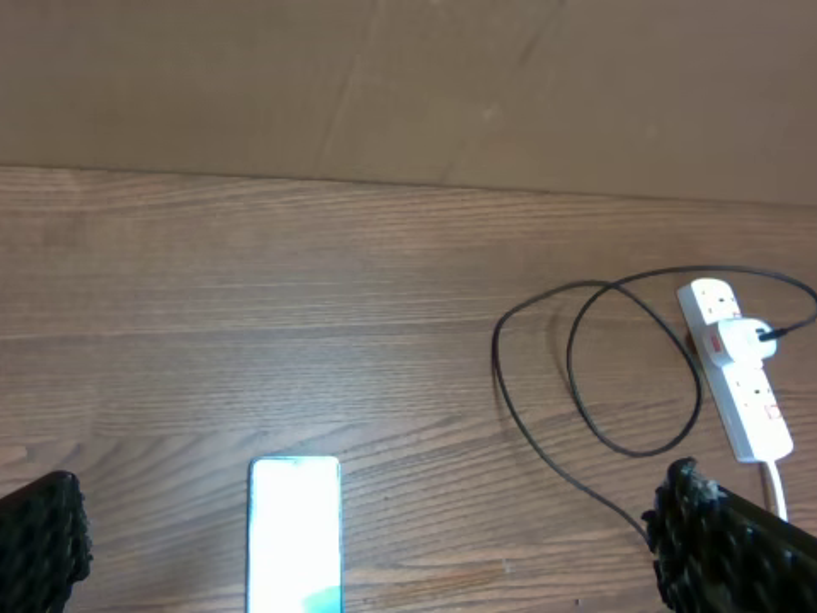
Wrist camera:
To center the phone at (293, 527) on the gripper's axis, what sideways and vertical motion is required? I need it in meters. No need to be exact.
left by 0.05 meters, down by 0.29 meters
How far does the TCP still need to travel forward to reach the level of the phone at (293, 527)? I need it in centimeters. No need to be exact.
25 centimeters
